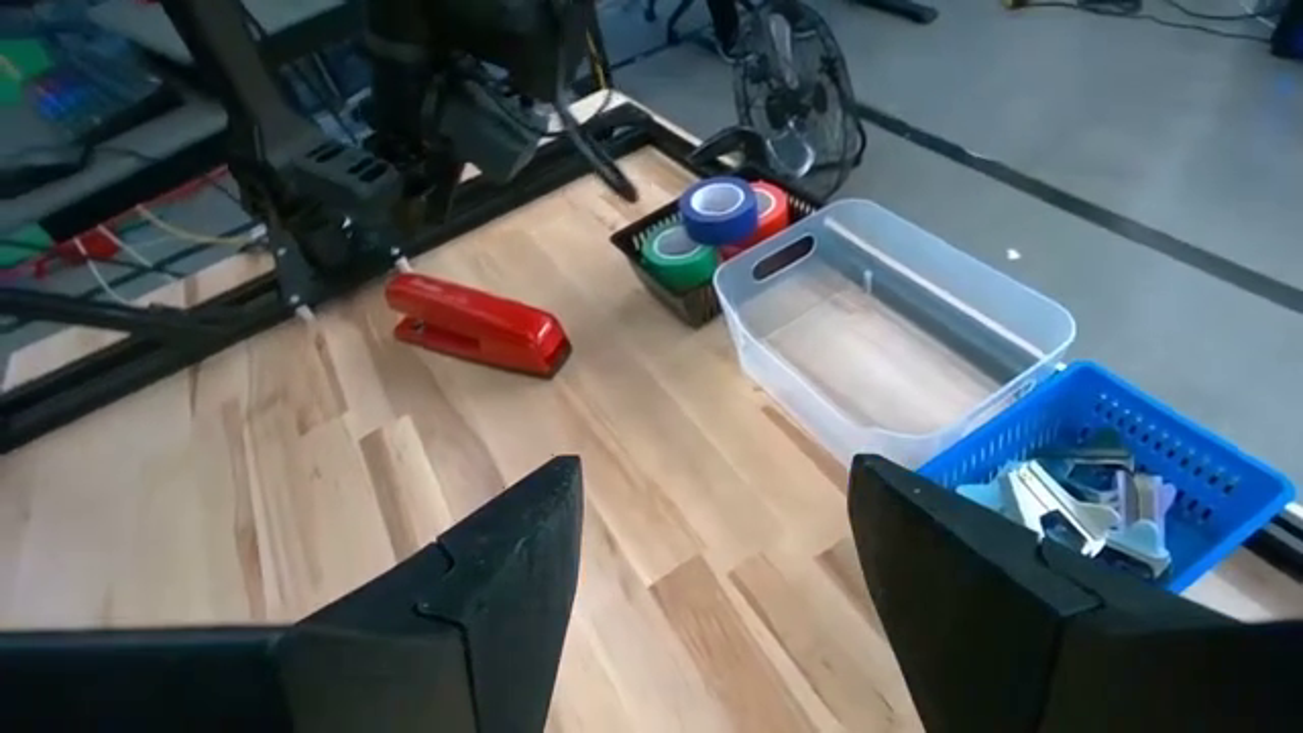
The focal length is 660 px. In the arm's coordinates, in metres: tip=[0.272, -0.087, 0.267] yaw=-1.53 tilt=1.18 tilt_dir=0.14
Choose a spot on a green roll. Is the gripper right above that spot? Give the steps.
Green roll: at (676, 257)
Going straight down, the gripper lands: below the image
Offset right in the image: about -0.050 m
Offset up in the image: about 0.378 m
Image right, in the arm's axes = (cos(yaw), sin(yaw)) = (cos(-1.53), sin(-1.53)) = (0.041, -0.999)
Image up, in the arm's axes = (-sin(yaw), cos(yaw)) = (0.999, 0.041)
Move = offset right * image right + offset up * image up = -0.050 * (0.041, -0.999) + 0.378 * (0.999, 0.041) = (0.376, 0.065) m
Target = tip + move = (0.272, -0.087) + (0.376, 0.065) = (0.648, -0.022) m
Length of the move = sqrt(0.376^2 + 0.065^2) = 0.382 m
Lined up (within 0.02 m)? 0.382 >= 0.02, so no
